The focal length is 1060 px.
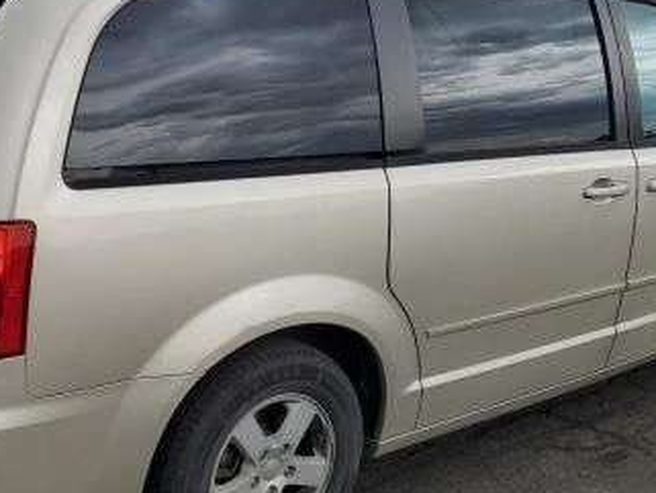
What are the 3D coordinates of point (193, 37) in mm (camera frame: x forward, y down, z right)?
(2740, -539, -350)

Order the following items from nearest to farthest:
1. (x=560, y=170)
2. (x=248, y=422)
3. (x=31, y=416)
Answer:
(x=31, y=416), (x=248, y=422), (x=560, y=170)

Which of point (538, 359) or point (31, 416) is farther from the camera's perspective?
point (538, 359)

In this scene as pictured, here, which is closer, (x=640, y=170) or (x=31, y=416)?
(x=31, y=416)

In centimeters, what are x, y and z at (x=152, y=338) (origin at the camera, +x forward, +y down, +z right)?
(258, 23, -43)

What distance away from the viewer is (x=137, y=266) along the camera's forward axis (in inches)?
99.4

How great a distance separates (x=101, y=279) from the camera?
2.47 m

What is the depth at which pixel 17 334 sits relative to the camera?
238cm

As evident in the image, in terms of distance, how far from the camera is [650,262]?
3975 millimetres

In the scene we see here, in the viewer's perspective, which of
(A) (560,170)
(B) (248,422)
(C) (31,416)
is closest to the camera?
(C) (31,416)

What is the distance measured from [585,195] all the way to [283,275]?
4.26ft

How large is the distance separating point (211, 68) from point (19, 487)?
3.79ft

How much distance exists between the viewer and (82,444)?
254cm

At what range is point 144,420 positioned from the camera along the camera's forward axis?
2.61 metres

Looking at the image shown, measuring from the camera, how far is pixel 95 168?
2505 millimetres

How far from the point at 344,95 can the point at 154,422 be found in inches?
41.9

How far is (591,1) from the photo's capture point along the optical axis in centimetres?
384

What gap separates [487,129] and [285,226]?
0.91 metres

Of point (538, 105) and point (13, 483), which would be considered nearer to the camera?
point (13, 483)

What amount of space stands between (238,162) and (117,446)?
79 centimetres

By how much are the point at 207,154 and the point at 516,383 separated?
4.91 feet

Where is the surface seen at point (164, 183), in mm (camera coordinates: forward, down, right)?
(2614, -157, -406)

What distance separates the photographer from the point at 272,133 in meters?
2.85
